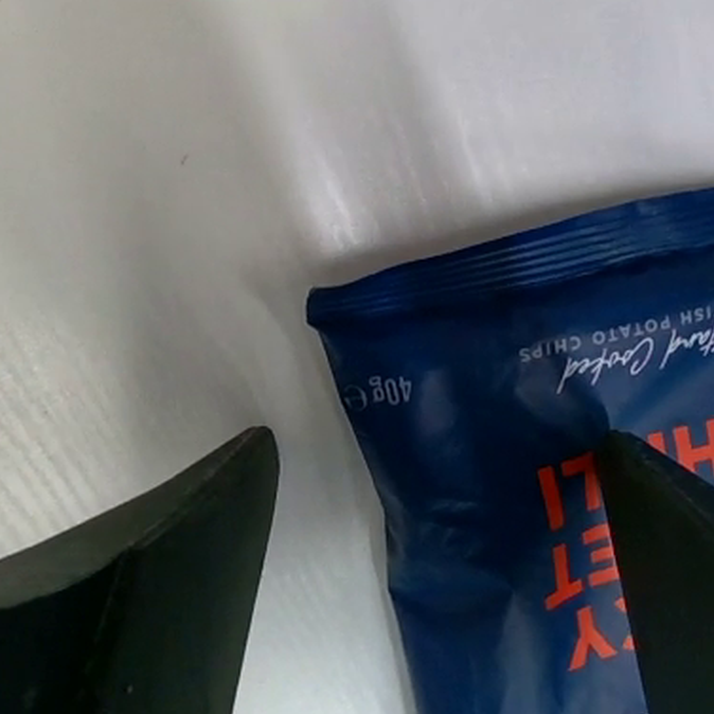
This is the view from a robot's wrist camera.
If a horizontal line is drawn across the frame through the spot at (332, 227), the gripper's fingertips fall below it.
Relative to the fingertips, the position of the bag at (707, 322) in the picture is higher.
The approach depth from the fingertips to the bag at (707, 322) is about 24 mm.
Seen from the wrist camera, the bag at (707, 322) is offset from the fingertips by 56 mm to the right.
